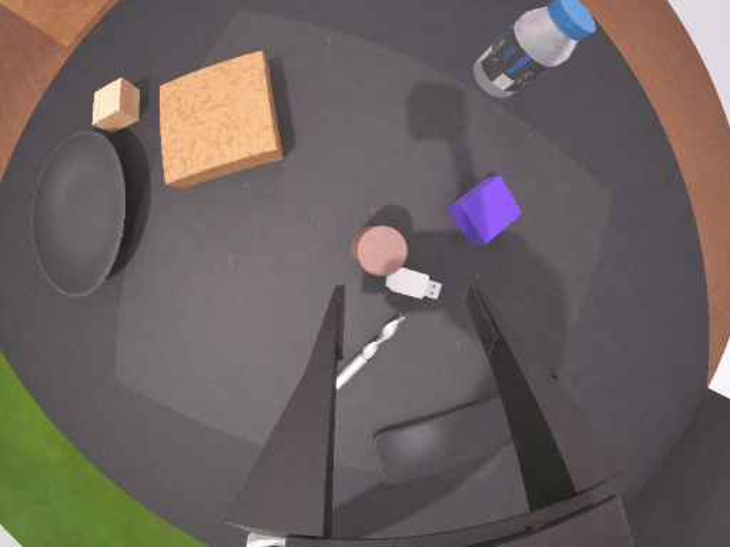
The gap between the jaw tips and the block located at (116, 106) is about 9.8 inches.
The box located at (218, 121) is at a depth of 6.1 inches.
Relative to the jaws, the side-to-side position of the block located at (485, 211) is 2.4 inches to the right.
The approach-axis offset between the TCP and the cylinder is 0.9 inches.
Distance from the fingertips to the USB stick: 2.0 inches.
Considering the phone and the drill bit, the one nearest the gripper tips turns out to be the drill bit.
